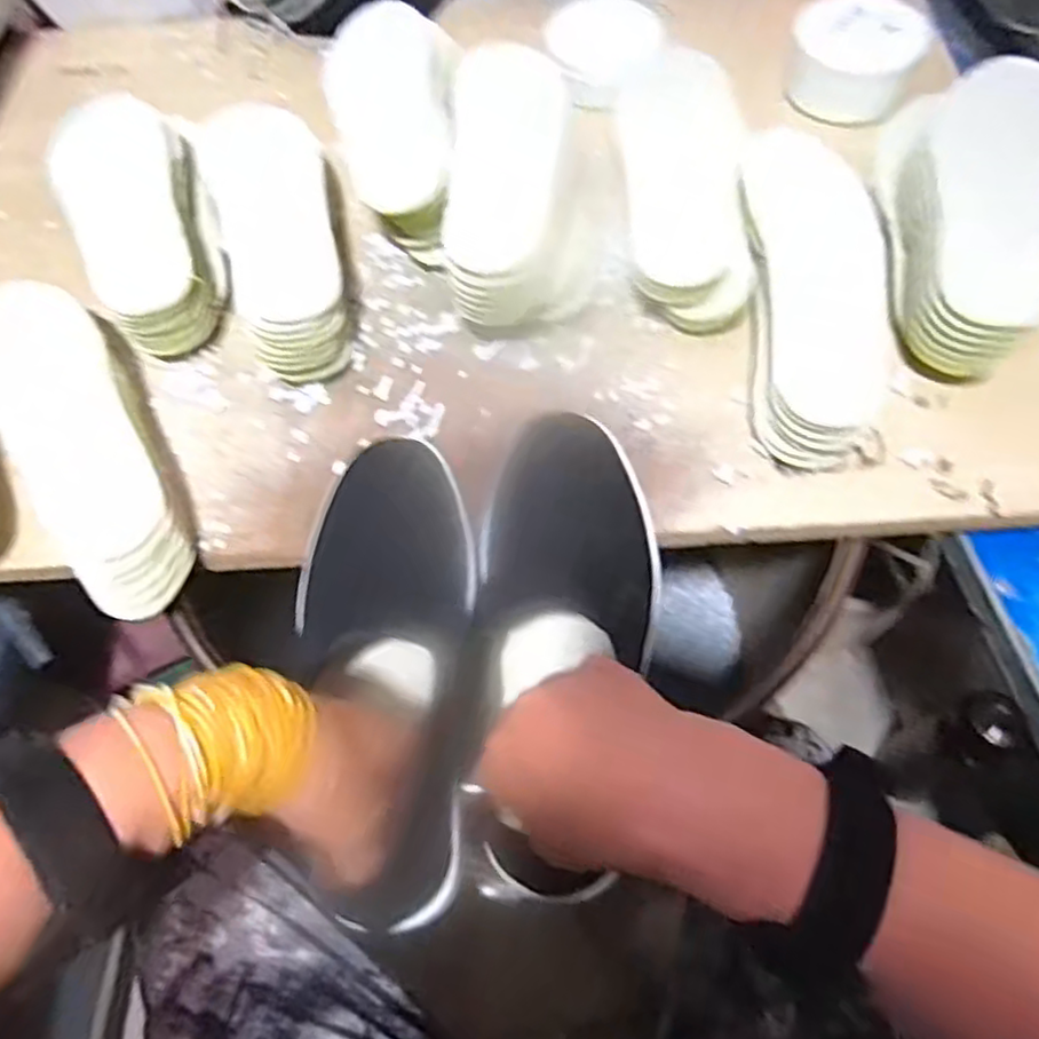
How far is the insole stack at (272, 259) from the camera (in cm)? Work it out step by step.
Opposite edges: (247, 103), (318, 382)
Real size ~ 21.7 cm
Apparent size = sqrt((318 - 247)**2 + (382 - 103)**2) = 288 px
Focal length ~ 760 px
Depth = focal length * real size / apparent size = 760 * 21.7 / 288 = 57.3 cm
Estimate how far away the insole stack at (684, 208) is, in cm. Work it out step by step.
Opposite edges: (671, 46), (702, 333)
Real size ~ 22.2 cm
Apparent size = sqrt((702 - 671)**2 + (333 - 46)**2) = 289 px
Depth = focal length * real size / apparent size = 760 * 22.2 / 289 = 58.4 cm
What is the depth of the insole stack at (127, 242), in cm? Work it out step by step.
Opposite edges: (93, 98), (194, 353)
Real size ~ 20.4 cm
Apparent size = sqrt((194 - 93)**2 + (353 - 98)**2) = 274 px
Depth = focal length * real size / apparent size = 760 * 20.4 / 274 = 56.6 cm
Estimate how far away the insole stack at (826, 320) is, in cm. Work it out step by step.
Opposite edges: (803, 133), (813, 472)
Real size ~ 24.2 cm
Apparent size = sqrt((813 - 803)**2 + (472 - 133)**2) = 339 px
Depth = focal length * real size / apparent size = 760 * 24.2 / 339 = 54.3 cm
